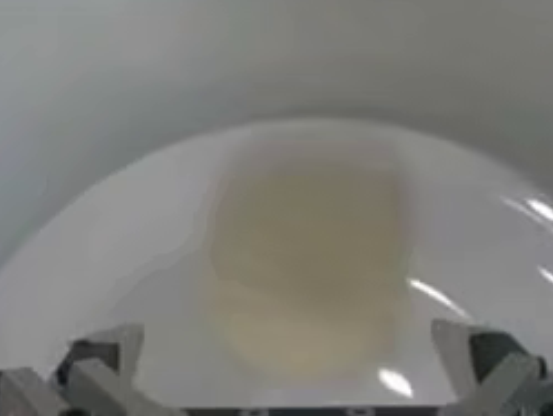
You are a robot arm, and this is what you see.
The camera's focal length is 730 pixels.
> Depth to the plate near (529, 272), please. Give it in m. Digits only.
0.306
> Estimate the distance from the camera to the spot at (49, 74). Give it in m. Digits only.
0.300
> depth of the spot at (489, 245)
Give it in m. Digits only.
0.305
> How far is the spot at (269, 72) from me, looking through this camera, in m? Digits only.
0.306
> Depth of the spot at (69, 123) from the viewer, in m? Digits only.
0.300
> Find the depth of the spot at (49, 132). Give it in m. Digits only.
0.300
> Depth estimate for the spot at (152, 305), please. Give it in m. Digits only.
0.296
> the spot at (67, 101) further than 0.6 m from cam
No
